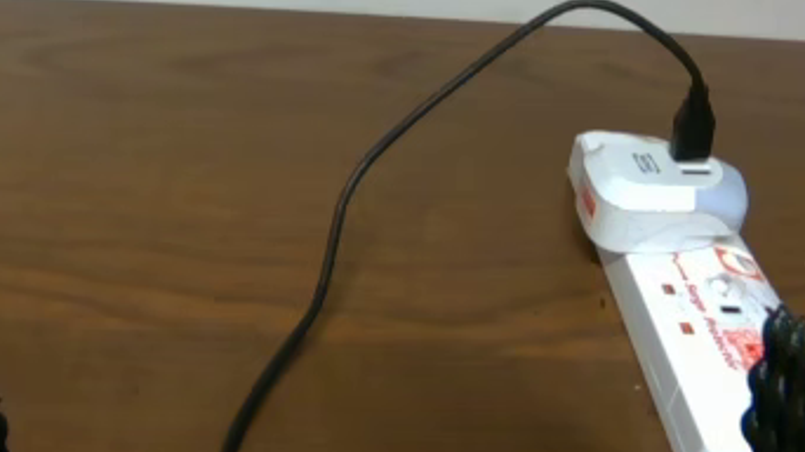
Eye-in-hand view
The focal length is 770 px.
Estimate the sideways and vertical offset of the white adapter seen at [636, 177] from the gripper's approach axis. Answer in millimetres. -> right 122 millimetres, down 86 millimetres
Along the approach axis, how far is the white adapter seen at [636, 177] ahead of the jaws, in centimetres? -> 22.9 centimetres
